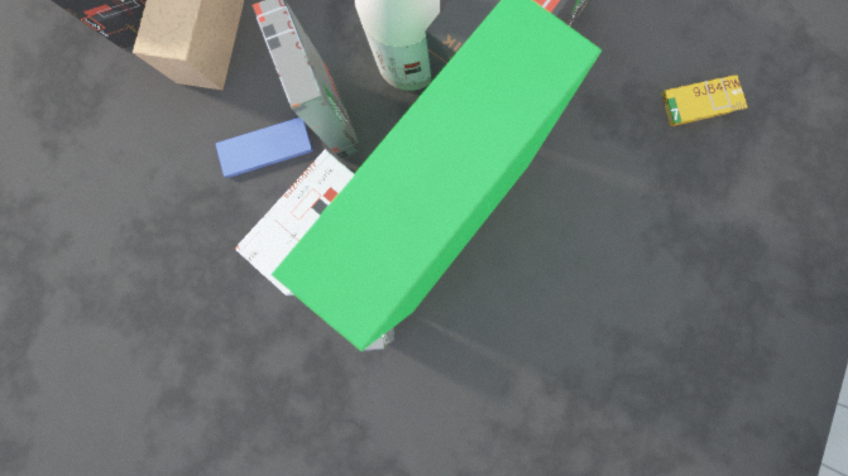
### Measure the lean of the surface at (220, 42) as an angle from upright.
0°.

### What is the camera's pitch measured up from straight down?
5°.

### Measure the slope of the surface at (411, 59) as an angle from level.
90°.

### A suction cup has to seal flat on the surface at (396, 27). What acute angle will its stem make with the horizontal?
27°.

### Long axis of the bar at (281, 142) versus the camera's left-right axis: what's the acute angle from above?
18°.

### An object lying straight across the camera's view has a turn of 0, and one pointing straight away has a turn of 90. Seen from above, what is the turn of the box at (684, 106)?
12°.

